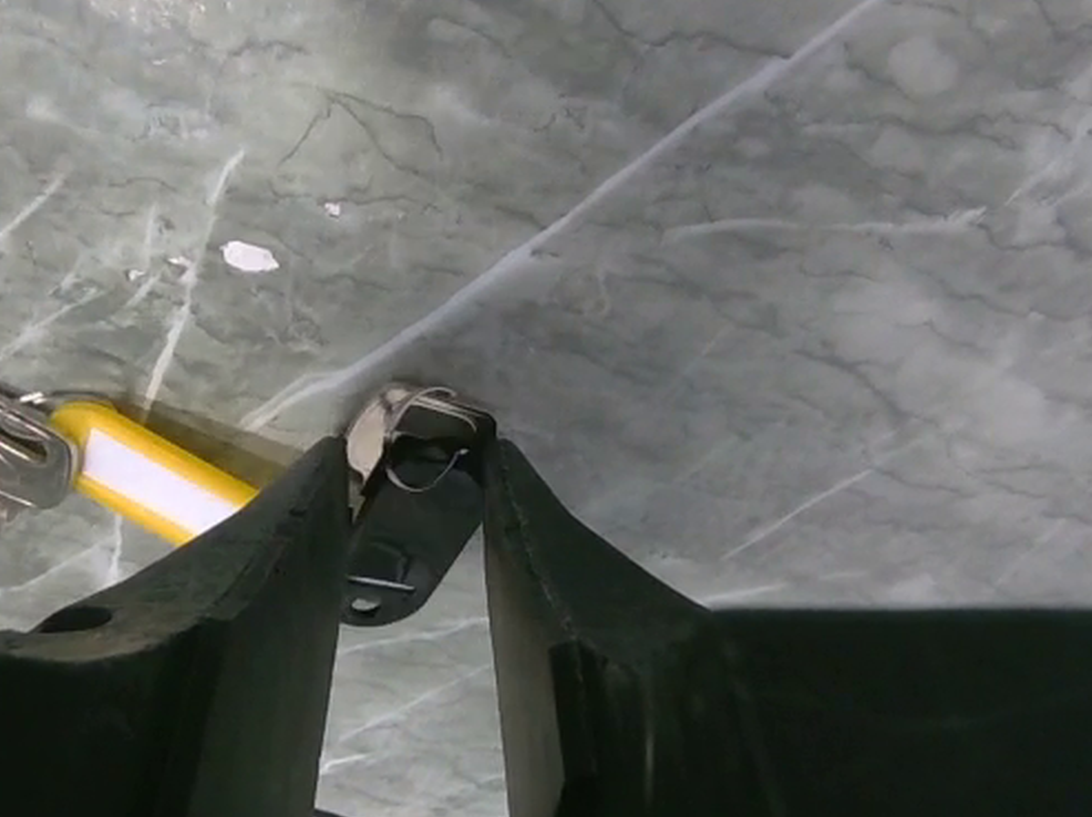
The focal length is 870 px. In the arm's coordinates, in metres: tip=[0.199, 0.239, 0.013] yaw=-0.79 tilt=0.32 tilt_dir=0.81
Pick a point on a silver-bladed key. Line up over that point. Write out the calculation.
Silver-bladed key: pixel (1, 446)
Spot straight below the gripper: (412, 460)
Error right in the picture: about -0.070 m
Error up in the picture: about 0.005 m
Picture right, in the arm's axes = (cos(yaw), sin(yaw)) = (cos(-0.79), sin(-0.79)) = (0.704, -0.710)
Picture up, in the arm's axes = (-sin(yaw), cos(yaw)) = (0.710, 0.704)
Move = error right * picture right + error up * picture up = -0.070 * (0.704, -0.710) + 0.005 * (0.710, 0.704) = (-0.046, 0.053) m
Goal = tip + move = (0.199, 0.239) + (-0.046, 0.053) = (0.153, 0.292) m
Length of the move = sqrt((-0.046)^2 + 0.053^2) = 0.070 m
Lined up to begin with (within 0.02 m)? 0.070 >= 0.02, so no
